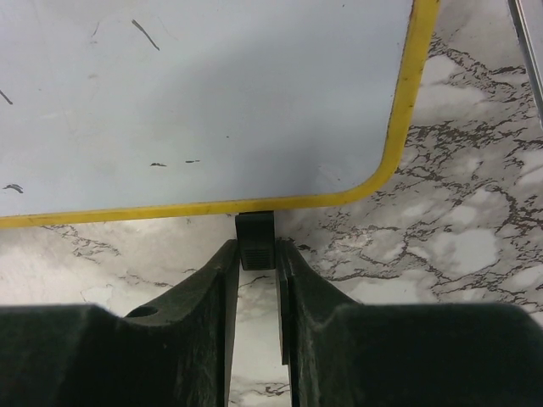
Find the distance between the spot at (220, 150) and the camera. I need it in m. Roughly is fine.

0.14 m, roughly.

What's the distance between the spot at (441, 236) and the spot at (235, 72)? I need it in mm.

Looks like 113 mm.

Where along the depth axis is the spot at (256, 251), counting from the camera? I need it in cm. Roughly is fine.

Maybe 15 cm.

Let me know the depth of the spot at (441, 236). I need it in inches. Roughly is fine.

6 in.

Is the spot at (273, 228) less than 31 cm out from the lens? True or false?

true

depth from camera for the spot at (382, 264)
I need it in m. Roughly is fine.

Roughly 0.15 m.

